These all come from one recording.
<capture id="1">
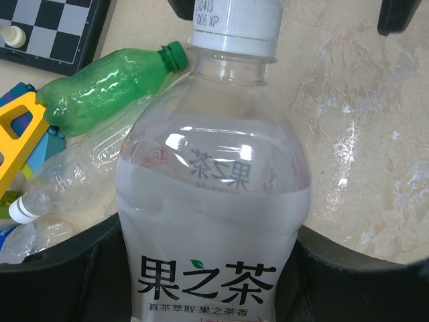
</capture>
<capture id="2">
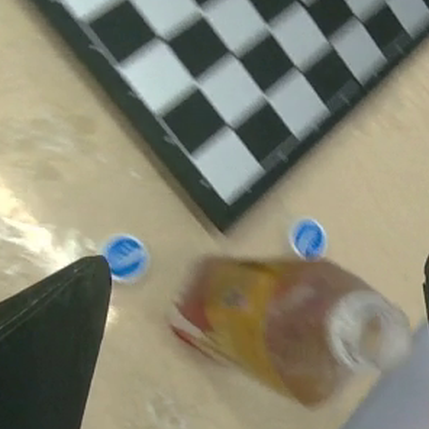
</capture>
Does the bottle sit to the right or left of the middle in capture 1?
left

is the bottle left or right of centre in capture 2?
right

